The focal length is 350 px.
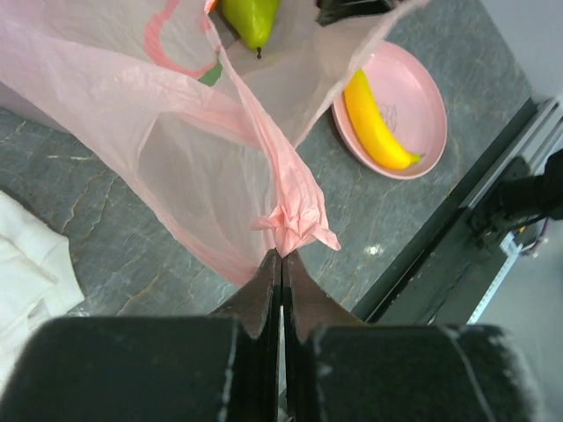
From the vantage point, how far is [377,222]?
462mm

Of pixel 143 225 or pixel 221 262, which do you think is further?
pixel 143 225

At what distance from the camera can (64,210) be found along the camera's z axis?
1.033 feet

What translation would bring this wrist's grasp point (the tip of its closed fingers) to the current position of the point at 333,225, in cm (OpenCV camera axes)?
(6.1, -0.2, 28.3)

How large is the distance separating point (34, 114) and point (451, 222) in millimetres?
537

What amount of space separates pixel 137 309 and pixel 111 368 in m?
0.33

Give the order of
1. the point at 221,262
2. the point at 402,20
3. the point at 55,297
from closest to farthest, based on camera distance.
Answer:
the point at 221,262 < the point at 55,297 < the point at 402,20

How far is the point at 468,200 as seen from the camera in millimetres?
551

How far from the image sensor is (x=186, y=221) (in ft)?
0.61

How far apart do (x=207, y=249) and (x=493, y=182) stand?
564 mm

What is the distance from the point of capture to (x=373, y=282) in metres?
0.45

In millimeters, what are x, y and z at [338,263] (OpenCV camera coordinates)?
(64, 63, 427)

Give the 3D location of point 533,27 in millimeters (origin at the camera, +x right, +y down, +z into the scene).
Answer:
(469, -351, 648)

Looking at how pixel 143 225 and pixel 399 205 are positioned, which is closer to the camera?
pixel 143 225

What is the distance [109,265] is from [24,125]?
150 mm

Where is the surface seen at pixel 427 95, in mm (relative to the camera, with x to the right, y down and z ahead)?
(216, -180, 526)

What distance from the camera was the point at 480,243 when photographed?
531mm

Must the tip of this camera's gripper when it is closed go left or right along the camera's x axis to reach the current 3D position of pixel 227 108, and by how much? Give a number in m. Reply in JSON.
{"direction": "left", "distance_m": 0.028}

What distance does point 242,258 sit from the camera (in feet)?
0.54

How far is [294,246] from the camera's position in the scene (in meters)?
0.13

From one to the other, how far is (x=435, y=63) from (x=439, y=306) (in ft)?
1.27

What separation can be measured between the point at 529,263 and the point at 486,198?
0.14 meters

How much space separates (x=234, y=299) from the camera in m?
0.09

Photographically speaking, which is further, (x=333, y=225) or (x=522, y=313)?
(x=522, y=313)

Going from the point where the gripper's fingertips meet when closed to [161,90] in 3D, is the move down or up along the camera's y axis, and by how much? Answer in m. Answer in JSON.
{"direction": "up", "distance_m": 0.084}

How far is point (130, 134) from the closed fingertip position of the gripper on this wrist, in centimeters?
11.8

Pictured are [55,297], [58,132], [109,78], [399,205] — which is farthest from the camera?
[399,205]
